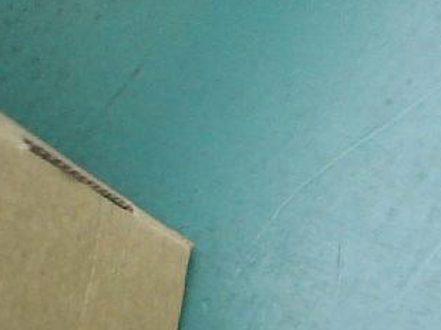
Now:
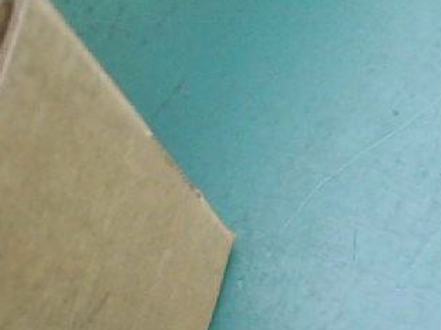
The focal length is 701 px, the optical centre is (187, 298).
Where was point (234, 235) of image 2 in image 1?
[194, 247]
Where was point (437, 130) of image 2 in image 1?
[439, 122]
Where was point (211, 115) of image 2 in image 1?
[172, 106]
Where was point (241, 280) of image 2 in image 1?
[205, 302]
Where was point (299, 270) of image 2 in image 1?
[273, 291]
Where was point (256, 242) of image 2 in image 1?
[224, 257]
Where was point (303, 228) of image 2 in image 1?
[279, 240]
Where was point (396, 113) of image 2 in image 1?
[390, 101]
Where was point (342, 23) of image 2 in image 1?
out of view
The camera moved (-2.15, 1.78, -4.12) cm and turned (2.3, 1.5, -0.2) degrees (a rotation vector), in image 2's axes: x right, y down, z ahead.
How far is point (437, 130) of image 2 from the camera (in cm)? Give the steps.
Match in image 1: (439, 122)
Lens distortion: small
Corrected for the turn = (439, 122) rotated by (-2.3, -1.5, 0.2) degrees = (417, 154)
Disparity in y = 154 − 130 = 24 px
Pixels from centre = 154 − 298 = -144 px
Depth = (focal length × move down − pixels from centre × move ahead) ÷ disparity = (701 × 1.78 − (-144) × (-4.12)) ÷ 24 = (1247.78 − 593.28) ÷ 24 = 654.5 ÷ 24 = 27.3 cm
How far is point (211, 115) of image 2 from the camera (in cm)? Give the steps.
Match in image 1: (172, 106)
Lens distortion: small
Corrected for the turn = (172, 106) rotated by (-2.3, -1.5, 0.2) degrees = (154, 136)
Disparity in x = 154 − 211 = -57 px
Pixels from centre = 154 − 187 = -33 px
Depth = (focal length × move right − pixels from centre × move ahead) ÷ disparity = (701 × (-2.15) − (-33) × (-4.12)) ÷ (-57) = (-1507.15 − 135.96) ÷ (-57) = -1643.11 ÷ (-57) = 28.8 cm
